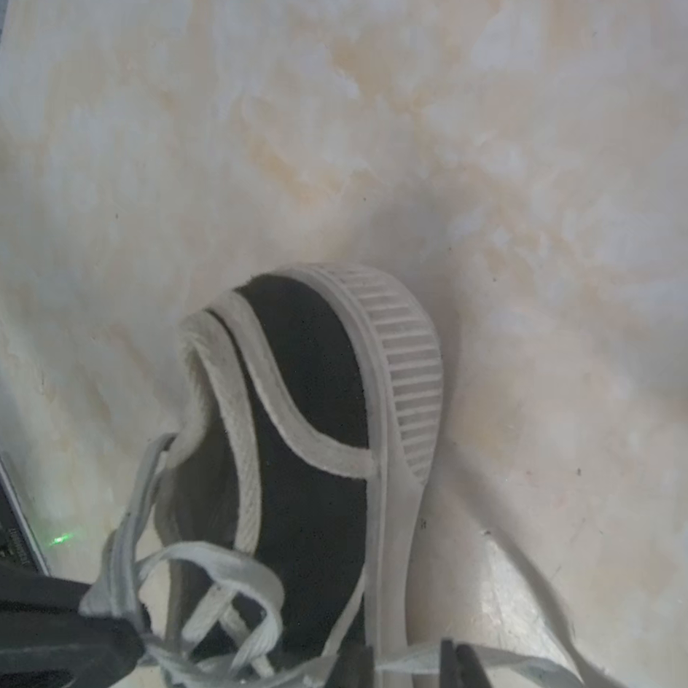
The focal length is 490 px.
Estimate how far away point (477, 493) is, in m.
0.174
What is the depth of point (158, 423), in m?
0.281
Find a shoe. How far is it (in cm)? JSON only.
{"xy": [283, 494], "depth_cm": 12.9}
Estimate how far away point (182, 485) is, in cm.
14.1
